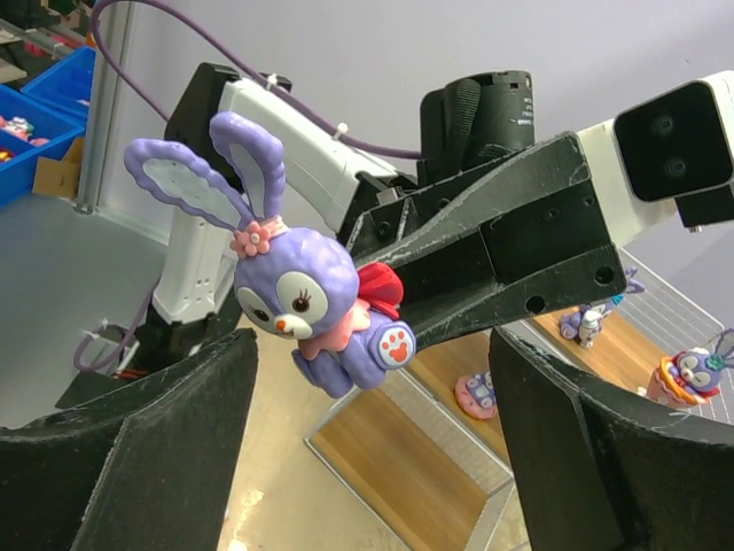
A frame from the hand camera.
What about the purple bunny near (x=302, y=289), within 0.1 metres of the jaw tips? Return a boolean.
Answer: true
Within 0.01 metres, is the end effector aimed at the red bow near (x=381, y=286)? Return a boolean.
Answer: false
